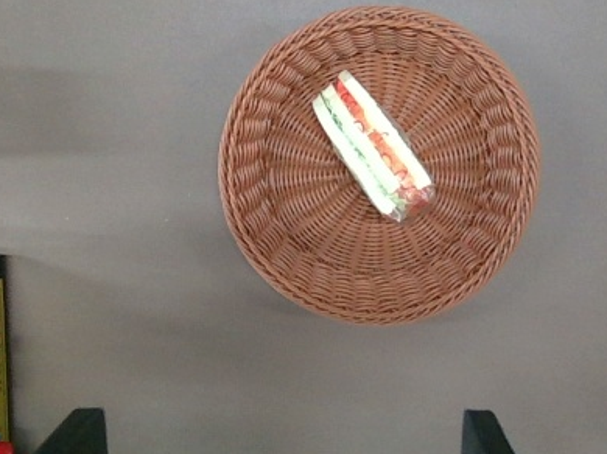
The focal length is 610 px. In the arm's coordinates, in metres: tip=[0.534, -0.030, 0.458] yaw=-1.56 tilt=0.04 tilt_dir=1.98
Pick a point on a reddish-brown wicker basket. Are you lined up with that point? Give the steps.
Reddish-brown wicker basket: pixel (304, 221)
Where the gripper would land: (335, 197)
Error right in the picture ≈ -0.031 m
Error up in the picture ≈ -0.024 m
Picture right, in the arm's axes = (cos(yaw), sin(yaw)) = (cos(-1.56), sin(-1.56)) = (0.011, -1.000)
Picture up, in the arm's axes = (-sin(yaw), cos(yaw)) = (1.000, 0.011)
Move = error right × picture right + error up × picture up = -0.031 × (0.011, -1.000) + (-0.024) × (1.000, 0.011) = (-0.024, 0.031) m
Target = tip + move = (0.534, -0.030) + (-0.024, 0.031) = (0.510, 0.001) m
Length of the move = √((-0.024)² + 0.031²) = 0.039 m
Lined up (within 0.02 m)? 0.039 ≥ 0.02, so no
